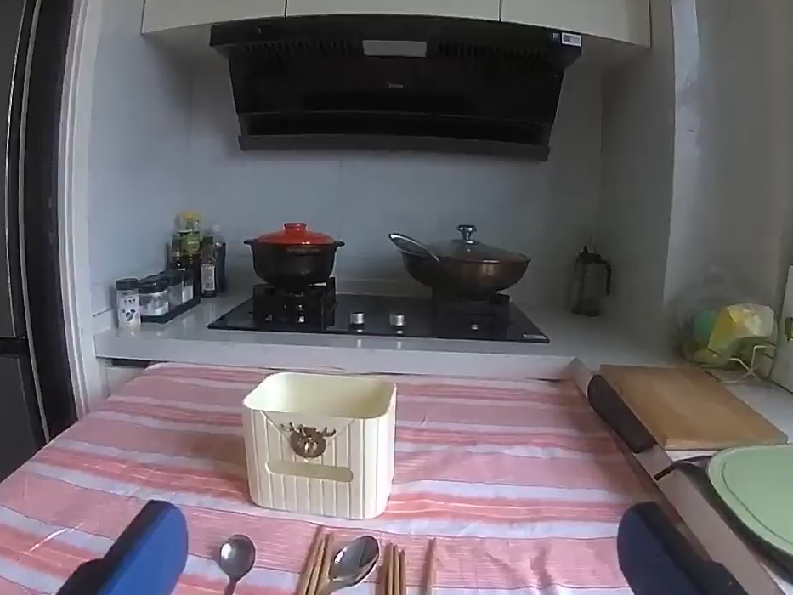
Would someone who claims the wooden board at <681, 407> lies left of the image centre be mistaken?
Yes

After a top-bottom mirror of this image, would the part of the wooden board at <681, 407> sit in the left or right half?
Right

